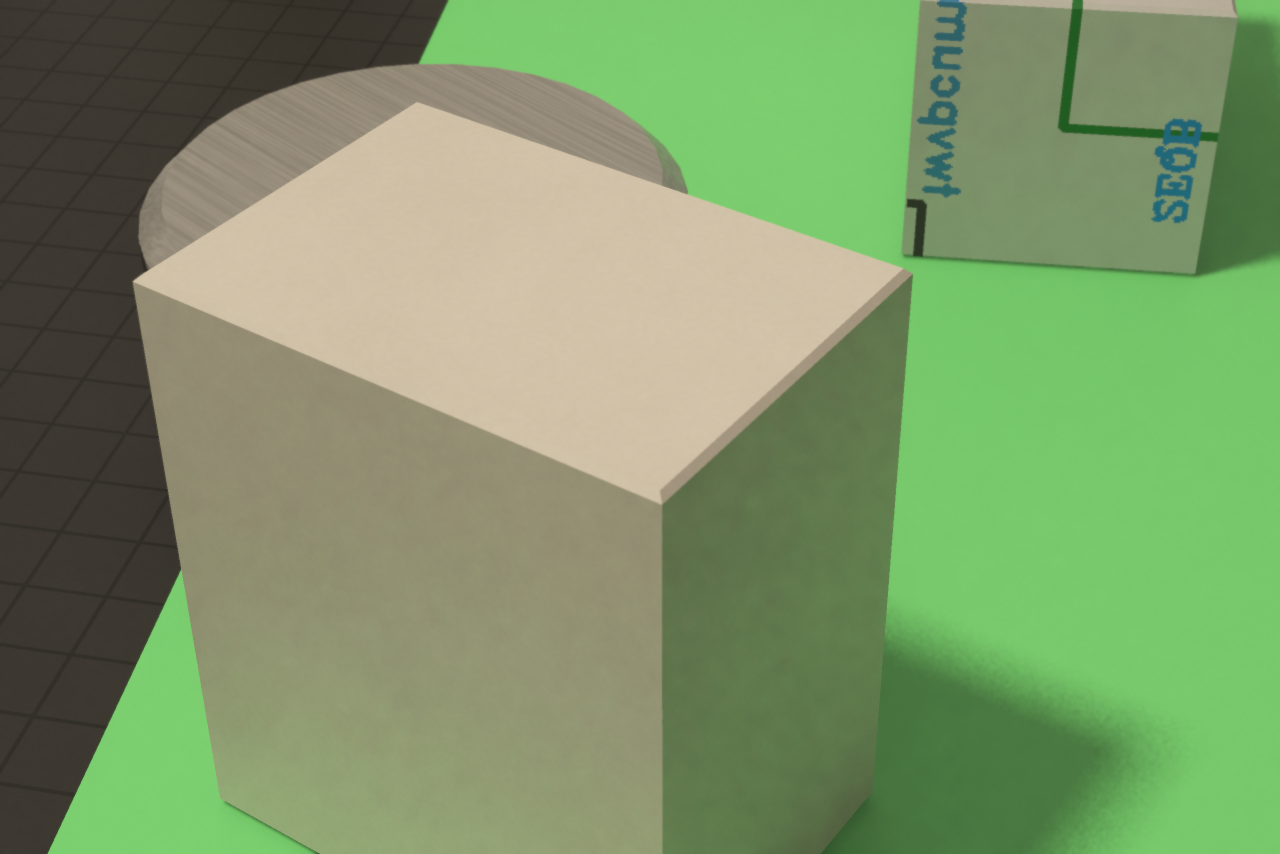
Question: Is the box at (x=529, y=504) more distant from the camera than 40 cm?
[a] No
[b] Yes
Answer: a

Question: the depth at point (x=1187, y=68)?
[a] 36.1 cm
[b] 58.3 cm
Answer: a

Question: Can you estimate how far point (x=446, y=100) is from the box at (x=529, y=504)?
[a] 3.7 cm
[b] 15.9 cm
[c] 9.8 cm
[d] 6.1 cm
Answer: b

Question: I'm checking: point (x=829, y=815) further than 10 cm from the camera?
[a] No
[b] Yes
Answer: b

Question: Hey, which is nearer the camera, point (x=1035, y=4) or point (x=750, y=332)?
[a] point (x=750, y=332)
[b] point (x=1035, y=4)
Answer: a

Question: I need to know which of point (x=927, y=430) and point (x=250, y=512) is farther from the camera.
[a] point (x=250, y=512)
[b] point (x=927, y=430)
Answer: b

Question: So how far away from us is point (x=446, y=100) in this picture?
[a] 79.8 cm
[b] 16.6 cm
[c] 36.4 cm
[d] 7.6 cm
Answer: c

